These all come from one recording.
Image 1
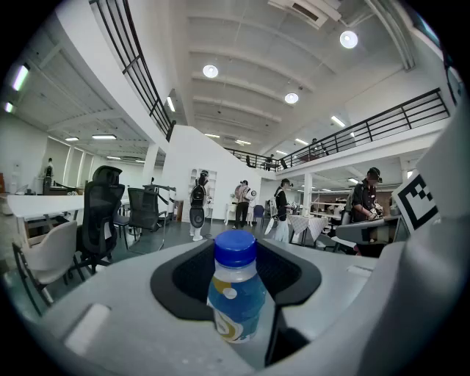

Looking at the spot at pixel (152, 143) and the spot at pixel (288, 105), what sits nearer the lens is the spot at pixel (152, 143).
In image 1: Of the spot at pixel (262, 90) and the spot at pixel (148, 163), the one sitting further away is the spot at pixel (262, 90).
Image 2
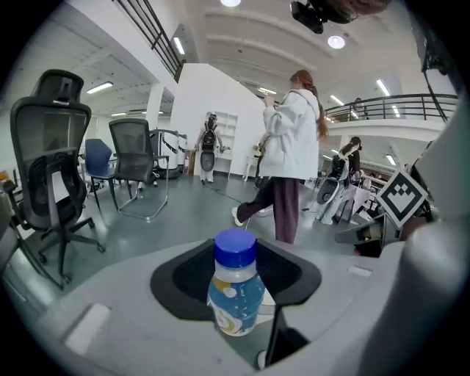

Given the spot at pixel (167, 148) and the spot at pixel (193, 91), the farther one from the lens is the spot at pixel (193, 91).
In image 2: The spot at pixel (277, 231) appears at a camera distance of 3 feet.
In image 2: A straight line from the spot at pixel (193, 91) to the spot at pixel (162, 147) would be 7 feet long.
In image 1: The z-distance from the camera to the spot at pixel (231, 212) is 14 feet.
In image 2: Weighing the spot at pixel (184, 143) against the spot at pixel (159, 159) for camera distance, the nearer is the spot at pixel (159, 159).
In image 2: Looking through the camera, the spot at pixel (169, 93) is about 8 feet away.
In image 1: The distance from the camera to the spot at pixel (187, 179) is 13 feet.
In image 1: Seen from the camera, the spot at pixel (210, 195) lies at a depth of 14 feet.
